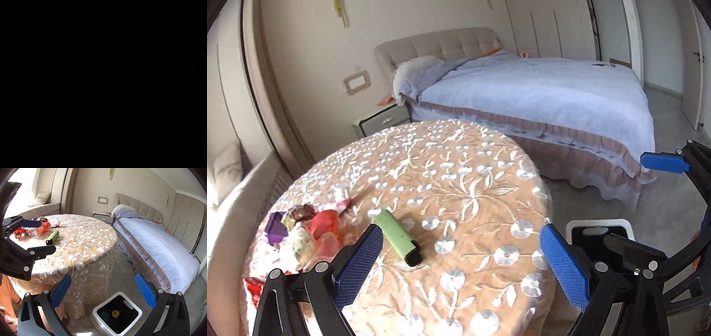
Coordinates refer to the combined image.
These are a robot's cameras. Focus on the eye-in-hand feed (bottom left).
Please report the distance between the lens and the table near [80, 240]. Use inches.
12.0
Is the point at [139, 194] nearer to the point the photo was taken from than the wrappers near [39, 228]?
No
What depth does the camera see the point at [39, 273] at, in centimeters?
14.3
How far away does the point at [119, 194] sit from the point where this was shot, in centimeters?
160.5
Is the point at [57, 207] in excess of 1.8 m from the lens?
No
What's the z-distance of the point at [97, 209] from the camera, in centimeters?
183.9
